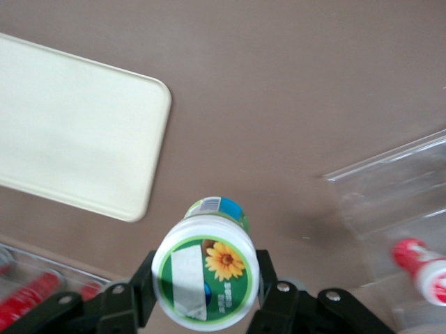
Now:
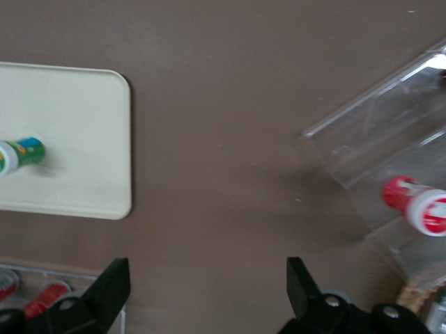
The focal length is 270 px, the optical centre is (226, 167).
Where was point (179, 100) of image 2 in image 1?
[215, 121]
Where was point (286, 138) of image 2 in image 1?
[308, 178]
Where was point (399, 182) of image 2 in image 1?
[412, 244]
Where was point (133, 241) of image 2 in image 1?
[137, 245]
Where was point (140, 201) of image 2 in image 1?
[154, 208]
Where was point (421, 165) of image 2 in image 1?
[428, 229]
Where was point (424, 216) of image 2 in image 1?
[435, 285]
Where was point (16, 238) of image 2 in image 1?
[20, 219]
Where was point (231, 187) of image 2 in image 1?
[245, 213]
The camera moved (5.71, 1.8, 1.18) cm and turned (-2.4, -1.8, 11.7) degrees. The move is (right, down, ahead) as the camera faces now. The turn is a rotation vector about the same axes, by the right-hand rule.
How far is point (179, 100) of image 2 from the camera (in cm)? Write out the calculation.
Match in image 1: (215, 121)
Lens distortion: small
With the camera's turn undone = (215, 121) rotated by (2.4, 1.8, -11.7) degrees = (213, 112)
Shift in x = 213 - 179 = 34 px
Pixels from centre = 213 - 226 = -13 px
Depth = (focal length * move right - pixels from centre * move ahead) / shift = (270 * 5.71 - (-13) * 1.18) / 34 = (1541.7 - (-15.34)) / 34 = 1557.04 / 34 = 45.8 cm
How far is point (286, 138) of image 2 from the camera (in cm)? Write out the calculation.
Match in image 1: (308, 178)
Lens distortion: small
With the camera's turn undone = (308, 178) rotated by (2.4, 1.8, -11.7) degrees = (317, 149)
Shift in x = 317 - 286 = 31 px
Pixels from centre = 317 - 226 = 91 px
Depth = (focal length * move right - pixels from centre * move ahead) / shift = (270 * 5.71 - 91 * 1.18) / 31 = (1541.7 - 107.38) / 31 = 1434.32 / 31 = 46.3 cm
